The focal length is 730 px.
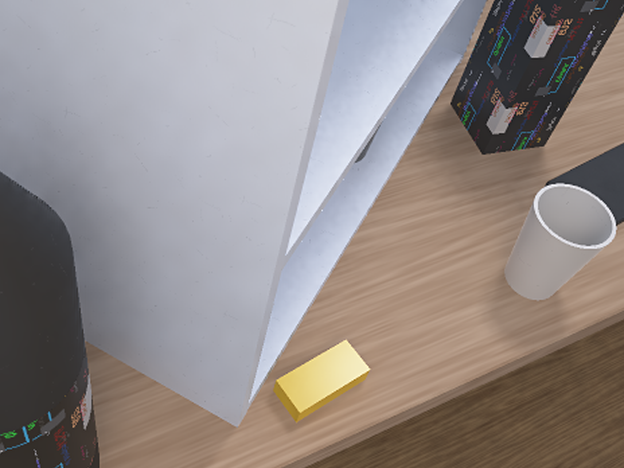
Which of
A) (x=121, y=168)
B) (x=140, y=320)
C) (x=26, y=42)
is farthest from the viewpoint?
(x=140, y=320)

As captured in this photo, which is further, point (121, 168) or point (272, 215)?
point (121, 168)

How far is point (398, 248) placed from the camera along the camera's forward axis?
0.648 meters

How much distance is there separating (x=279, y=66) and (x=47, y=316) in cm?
13.6

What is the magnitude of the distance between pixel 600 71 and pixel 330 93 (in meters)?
0.524

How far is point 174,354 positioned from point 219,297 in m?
0.096

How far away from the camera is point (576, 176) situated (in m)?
0.734

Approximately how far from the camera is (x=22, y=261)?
277mm

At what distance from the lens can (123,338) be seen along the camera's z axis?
50.6cm

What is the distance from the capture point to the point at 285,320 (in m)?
0.566

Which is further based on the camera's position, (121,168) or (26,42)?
(121,168)

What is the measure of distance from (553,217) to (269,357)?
272mm

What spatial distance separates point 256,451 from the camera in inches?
20.12

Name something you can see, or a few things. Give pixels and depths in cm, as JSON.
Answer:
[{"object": "box", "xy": [545, 31], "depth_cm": 62.7}, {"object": "block", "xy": [320, 379], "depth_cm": 53.6}]

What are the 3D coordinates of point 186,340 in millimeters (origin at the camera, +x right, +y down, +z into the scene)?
(-80, 68, 465)

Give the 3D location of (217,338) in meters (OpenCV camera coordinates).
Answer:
(-0.058, 0.064, 0.445)

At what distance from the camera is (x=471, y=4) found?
30.55 inches

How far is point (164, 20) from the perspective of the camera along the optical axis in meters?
0.289
